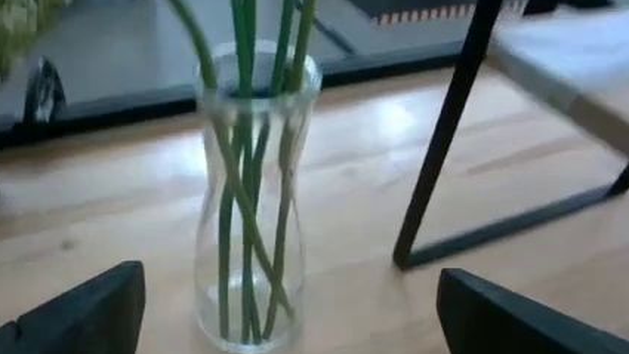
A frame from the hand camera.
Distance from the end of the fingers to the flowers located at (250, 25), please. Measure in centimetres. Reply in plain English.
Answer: Measured at the fingertips, my distance to the flowers located at (250, 25) is 10.7 centimetres.
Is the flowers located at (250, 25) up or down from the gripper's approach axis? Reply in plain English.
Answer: In the gripper frame, the vertical direction toward the flowers located at (250, 25) is up.
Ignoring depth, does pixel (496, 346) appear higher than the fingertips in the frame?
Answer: No.
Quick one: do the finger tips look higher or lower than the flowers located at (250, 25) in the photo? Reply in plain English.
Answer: The finger tips are lower in the photo.
